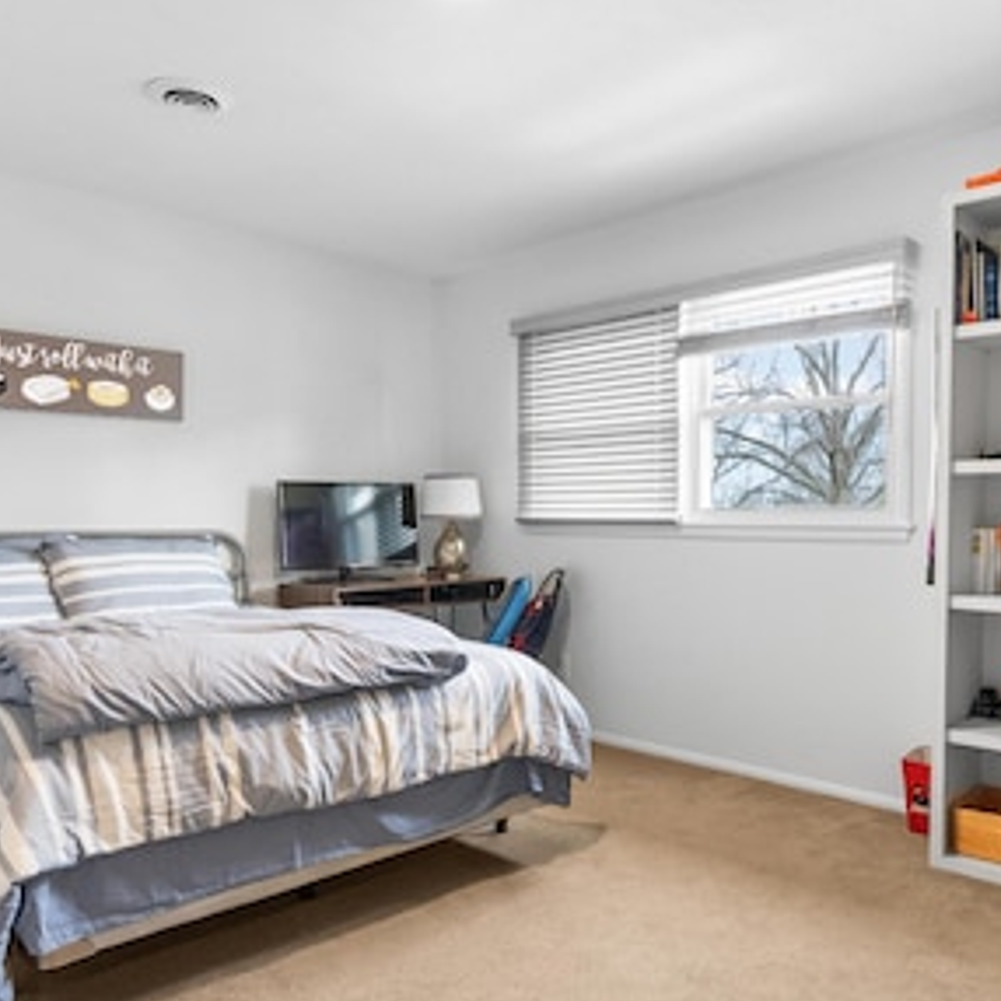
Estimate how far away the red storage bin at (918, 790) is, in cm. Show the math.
Edges: (916, 746), (916, 835)
Real span ≈ 28.4 cm
Apparent span = 835 - 746 = 89 px
Focal length ≈ 990 px
Distance = focal length · real span / apparent span = 990 · 28.4 / 89 = 315.9 cm
